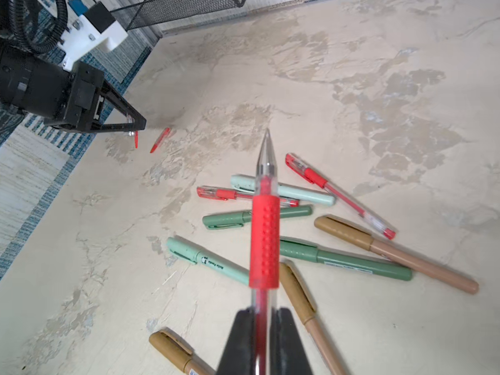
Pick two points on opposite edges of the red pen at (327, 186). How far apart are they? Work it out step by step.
Actual span ≈ 14.6 cm
Edge pixels: (286, 156), (394, 236)
Span in pixels = √((394 − 286)² + (236 − 156)²) = 134 px
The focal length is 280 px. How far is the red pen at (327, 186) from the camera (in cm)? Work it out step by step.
Depth = focal length × actual span ÷ span in pixels = 280 × 14.6 ÷ 134 = 30.5 cm
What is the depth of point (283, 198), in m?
0.326
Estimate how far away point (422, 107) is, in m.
0.313
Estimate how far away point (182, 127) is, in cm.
48.7
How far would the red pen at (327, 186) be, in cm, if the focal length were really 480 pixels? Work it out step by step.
Depth = focal length × actual span ÷ span in pixels = 480 × 14.6 ÷ 134 = 52.3 cm
